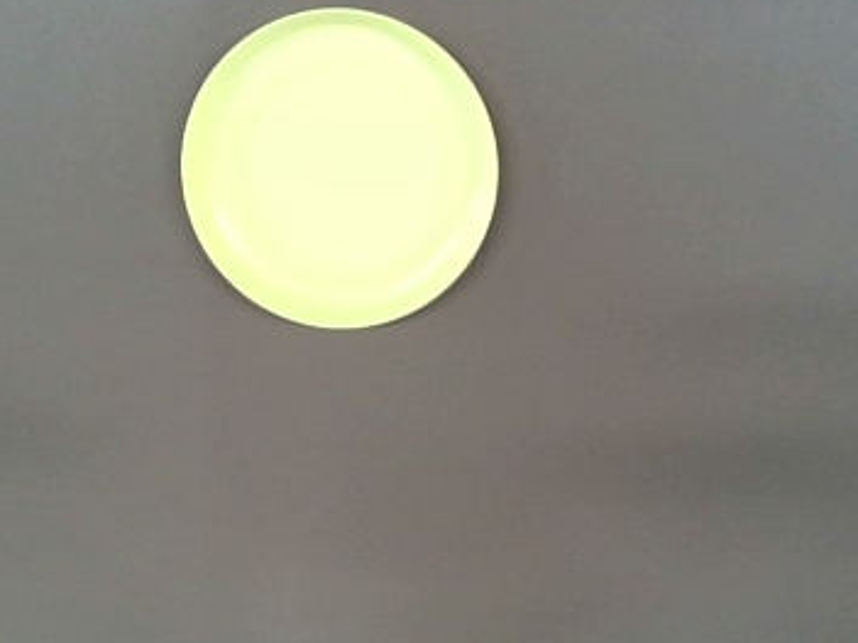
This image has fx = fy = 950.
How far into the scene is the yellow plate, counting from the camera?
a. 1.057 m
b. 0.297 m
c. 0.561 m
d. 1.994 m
c
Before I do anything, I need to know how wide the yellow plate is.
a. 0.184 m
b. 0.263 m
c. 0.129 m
a
